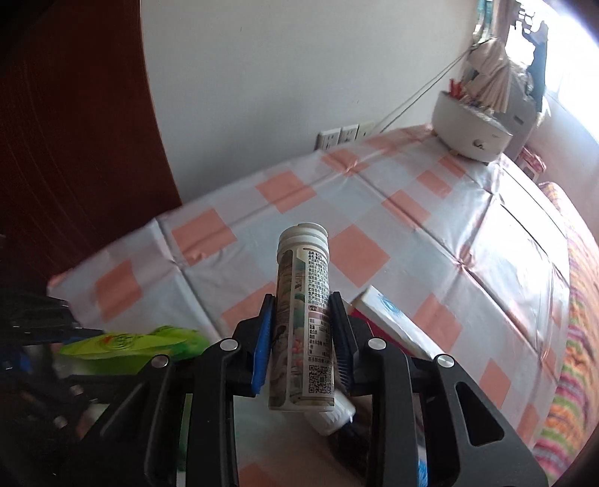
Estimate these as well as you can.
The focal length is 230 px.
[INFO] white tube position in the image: column 303, row 318
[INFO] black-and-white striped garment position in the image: not in frame
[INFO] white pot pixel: column 469, row 131
